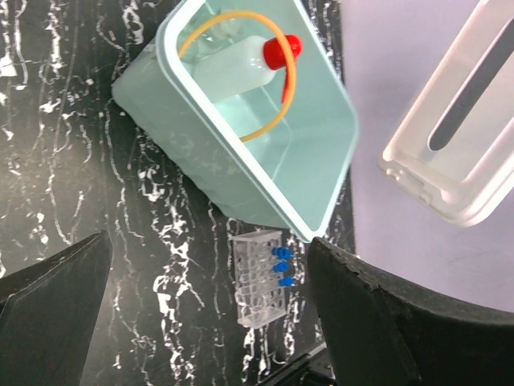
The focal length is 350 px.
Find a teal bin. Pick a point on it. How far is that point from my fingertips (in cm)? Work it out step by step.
Where the fingertips would meet: pixel (205, 237), depth ≈ 14.9 cm
Teal bin: pixel (256, 174), depth ≈ 33.9 cm
Forward = object depth - fingertip depth = 33.9 - 14.9 = 19.0 cm
Right of the fingertips ≈ 4.6 cm
Down from the fingertips ≈ -3.9 cm
Total distance = √(forward² + right² + down²) = √(19.0² + 4.6² + (-3.9)²) = 19.9 cm
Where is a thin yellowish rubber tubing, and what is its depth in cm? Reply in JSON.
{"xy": [251, 15], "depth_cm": 37.7}
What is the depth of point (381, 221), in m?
0.774
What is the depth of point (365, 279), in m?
0.091
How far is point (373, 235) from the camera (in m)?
0.789
